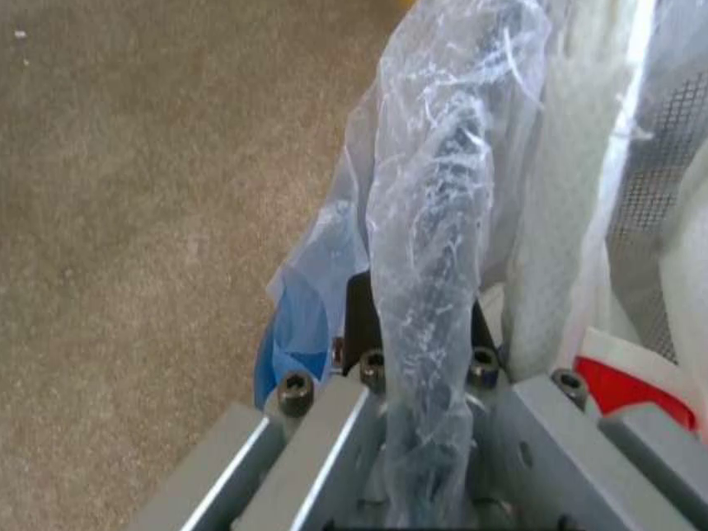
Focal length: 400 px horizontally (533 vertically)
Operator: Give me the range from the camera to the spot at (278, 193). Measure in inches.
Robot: 18.5 inches
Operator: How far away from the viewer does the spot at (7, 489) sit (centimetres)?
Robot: 34.8 centimetres
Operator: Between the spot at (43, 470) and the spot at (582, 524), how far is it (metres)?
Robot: 0.433 metres
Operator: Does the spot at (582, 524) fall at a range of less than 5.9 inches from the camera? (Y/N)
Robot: Y
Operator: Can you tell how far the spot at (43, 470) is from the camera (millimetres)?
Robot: 354 millimetres
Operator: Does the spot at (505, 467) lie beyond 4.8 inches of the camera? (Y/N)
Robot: N
